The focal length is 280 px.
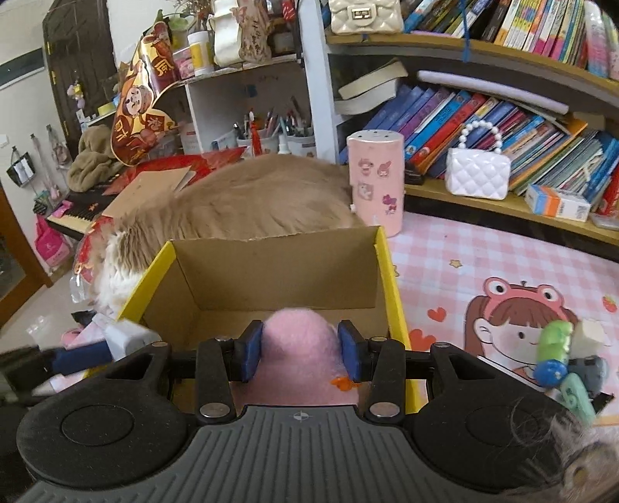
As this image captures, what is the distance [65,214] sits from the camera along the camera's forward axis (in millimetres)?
806

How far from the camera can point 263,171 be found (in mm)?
463

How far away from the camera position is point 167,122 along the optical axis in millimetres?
690

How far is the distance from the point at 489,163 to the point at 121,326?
22.10 inches

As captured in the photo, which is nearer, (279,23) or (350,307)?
(350,307)

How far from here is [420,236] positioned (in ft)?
1.473

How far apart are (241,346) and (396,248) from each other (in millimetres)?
380

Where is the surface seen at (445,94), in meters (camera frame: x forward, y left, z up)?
(0.430, -0.275, 0.304)

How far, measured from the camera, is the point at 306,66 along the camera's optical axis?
0.439 m

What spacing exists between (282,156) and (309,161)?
0.048 m

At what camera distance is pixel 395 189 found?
0.411 meters

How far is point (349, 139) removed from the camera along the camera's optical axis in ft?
1.296

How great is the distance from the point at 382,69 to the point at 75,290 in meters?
0.801

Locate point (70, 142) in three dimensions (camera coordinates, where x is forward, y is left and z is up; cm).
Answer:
(165.3, 183.9, 92.0)

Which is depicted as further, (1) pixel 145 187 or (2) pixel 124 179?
(2) pixel 124 179

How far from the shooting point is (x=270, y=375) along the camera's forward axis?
0.362 ft

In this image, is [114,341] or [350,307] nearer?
[114,341]

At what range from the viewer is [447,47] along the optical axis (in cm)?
35.1

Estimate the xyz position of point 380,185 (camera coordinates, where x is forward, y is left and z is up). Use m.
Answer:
(0.404, -0.119, 0.105)

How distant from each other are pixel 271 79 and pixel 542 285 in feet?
2.865

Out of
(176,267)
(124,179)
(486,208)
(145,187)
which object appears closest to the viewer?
(176,267)

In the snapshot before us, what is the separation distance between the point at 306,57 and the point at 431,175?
336 millimetres

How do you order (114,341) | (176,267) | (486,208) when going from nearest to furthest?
(114,341), (176,267), (486,208)
